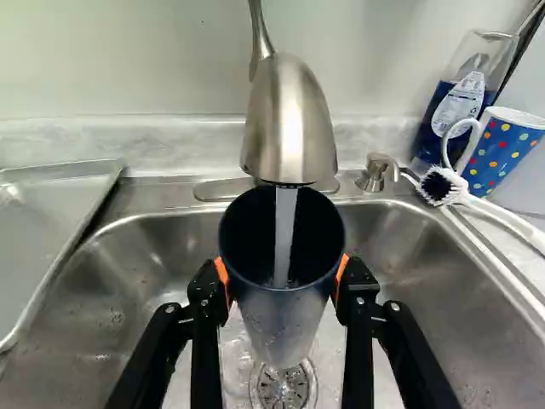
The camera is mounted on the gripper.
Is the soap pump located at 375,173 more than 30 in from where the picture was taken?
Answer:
No
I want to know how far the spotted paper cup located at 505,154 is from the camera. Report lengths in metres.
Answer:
Around 0.296 m
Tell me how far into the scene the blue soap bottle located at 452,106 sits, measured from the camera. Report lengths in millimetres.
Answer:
Around 343 mm
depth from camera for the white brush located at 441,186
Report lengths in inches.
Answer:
Around 13.0 in
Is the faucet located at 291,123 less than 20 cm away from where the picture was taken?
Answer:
Yes
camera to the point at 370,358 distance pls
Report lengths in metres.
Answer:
Around 0.092 m
